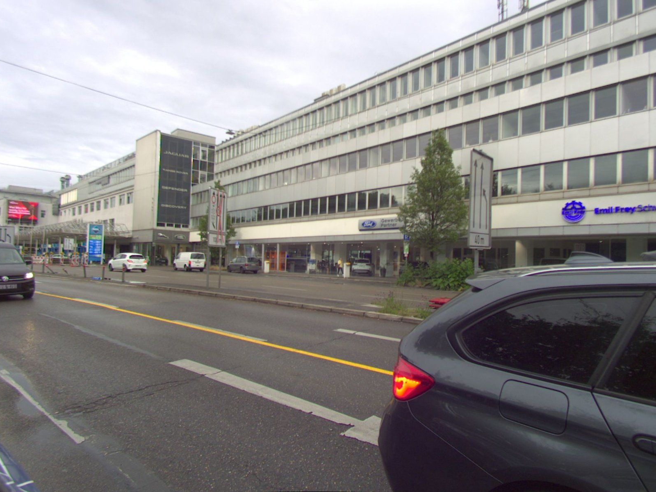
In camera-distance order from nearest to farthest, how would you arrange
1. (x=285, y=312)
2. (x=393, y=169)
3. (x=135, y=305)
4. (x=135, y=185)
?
1. (x=285, y=312)
2. (x=135, y=305)
3. (x=393, y=169)
4. (x=135, y=185)

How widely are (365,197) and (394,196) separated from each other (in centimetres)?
244

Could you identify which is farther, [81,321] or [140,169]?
[140,169]

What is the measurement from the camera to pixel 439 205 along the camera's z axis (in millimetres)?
25278

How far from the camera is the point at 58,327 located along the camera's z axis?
7.84 metres

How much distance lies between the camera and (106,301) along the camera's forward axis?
12336 mm

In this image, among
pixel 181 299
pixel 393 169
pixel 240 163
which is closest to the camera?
pixel 181 299

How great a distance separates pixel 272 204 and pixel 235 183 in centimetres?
931

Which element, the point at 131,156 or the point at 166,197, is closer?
the point at 166,197

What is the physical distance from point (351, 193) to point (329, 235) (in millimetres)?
4404

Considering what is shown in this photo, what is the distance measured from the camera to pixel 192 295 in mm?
13996

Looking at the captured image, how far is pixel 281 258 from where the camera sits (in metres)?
44.5

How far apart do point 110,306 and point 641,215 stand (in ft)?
76.3

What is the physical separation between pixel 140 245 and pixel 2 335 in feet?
192

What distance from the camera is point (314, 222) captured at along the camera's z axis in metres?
38.8

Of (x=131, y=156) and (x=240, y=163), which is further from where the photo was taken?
(x=131, y=156)

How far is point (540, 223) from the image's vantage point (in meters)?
23.8

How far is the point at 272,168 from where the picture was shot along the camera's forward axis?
44.8 meters

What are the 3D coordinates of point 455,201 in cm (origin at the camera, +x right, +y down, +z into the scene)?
(753, -259, 2444)

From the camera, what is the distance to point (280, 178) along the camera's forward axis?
47.5 meters

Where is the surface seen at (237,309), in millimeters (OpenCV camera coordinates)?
(-2356, 1614, 10600)

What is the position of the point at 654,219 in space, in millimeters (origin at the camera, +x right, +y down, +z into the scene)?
(15493, -1201, 19926)

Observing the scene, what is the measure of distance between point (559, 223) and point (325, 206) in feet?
78.6
